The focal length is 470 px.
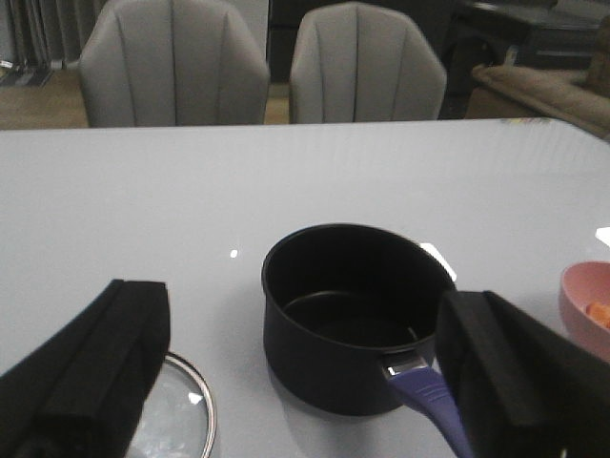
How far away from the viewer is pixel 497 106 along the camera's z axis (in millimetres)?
1735

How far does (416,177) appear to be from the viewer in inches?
30.94

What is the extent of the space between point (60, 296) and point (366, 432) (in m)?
0.330

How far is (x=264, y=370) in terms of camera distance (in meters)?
0.423

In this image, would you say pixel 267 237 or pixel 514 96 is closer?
pixel 267 237

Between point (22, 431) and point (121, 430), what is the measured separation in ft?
0.060

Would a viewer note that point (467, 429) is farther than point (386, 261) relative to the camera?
No

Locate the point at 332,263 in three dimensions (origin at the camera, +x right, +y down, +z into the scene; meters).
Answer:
(0.028, 0.059, 0.490)

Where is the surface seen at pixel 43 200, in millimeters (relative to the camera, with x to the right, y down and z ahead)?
(-349, -9, 628)

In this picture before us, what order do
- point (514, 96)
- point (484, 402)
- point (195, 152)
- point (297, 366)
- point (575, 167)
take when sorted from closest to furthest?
point (484, 402), point (297, 366), point (195, 152), point (575, 167), point (514, 96)

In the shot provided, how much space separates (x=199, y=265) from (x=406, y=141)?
534 millimetres

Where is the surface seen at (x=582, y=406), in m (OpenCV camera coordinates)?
(0.041, 0.030, 0.070)

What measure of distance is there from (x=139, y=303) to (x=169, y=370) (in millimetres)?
351

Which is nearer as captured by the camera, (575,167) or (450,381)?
(450,381)

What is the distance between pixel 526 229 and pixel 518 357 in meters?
0.651

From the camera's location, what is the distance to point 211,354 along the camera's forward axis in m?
0.433

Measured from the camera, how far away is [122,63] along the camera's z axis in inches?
46.71

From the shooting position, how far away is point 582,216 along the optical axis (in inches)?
28.42

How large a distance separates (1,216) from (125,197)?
147 mm

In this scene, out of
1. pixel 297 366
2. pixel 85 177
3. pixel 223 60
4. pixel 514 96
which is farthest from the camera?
pixel 514 96

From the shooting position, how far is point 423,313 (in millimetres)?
446

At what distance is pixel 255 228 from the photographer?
0.614 metres

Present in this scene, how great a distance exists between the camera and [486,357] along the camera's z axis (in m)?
0.086
